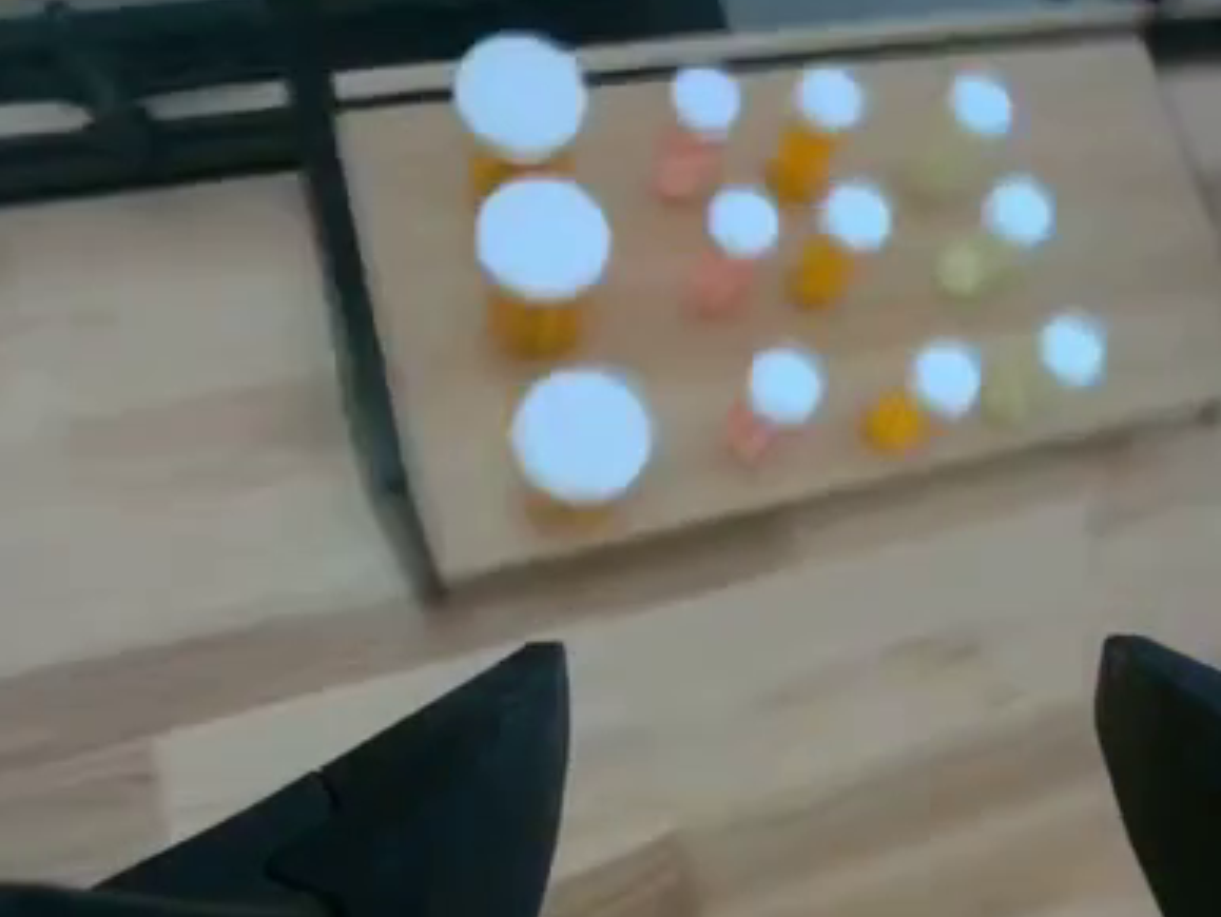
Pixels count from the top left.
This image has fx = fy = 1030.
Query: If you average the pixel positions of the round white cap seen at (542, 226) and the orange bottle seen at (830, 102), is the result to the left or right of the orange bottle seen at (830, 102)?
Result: left
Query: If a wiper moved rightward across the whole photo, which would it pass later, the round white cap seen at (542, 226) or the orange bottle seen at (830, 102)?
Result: the orange bottle
